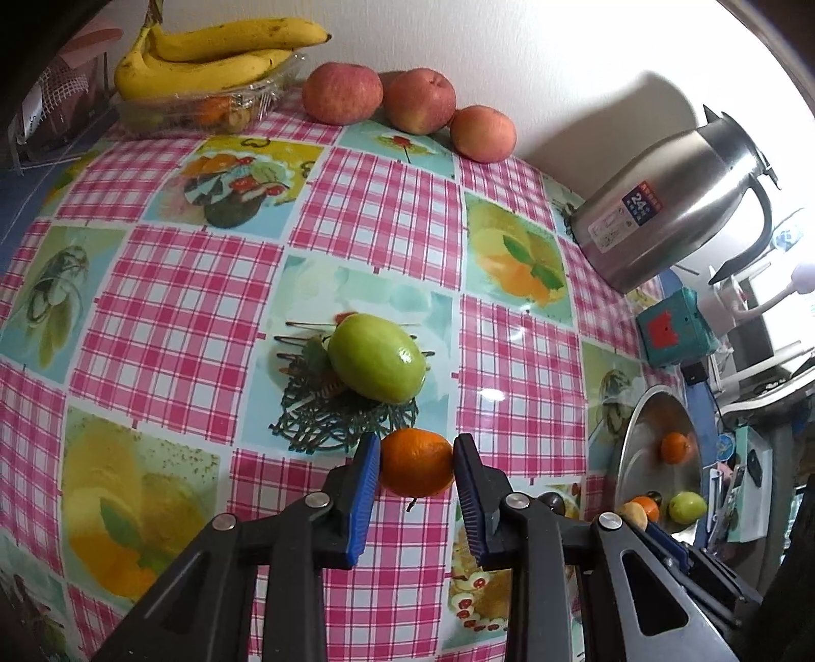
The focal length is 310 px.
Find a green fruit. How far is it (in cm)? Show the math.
Pixel: (377, 364)
Edges: (332, 334), (423, 383)
Apparent span = √((423 - 332)² + (383 - 334)²) = 103 px
Actual span ≈ 5.2 cm
Distance = focal length × actual span / apparent span = 310 × 5.2 / 103 = 15.7 cm
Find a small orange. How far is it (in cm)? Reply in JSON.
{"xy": [418, 470], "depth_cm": 11.3}
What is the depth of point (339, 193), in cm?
20.6
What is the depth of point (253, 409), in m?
0.146
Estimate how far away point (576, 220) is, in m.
0.316
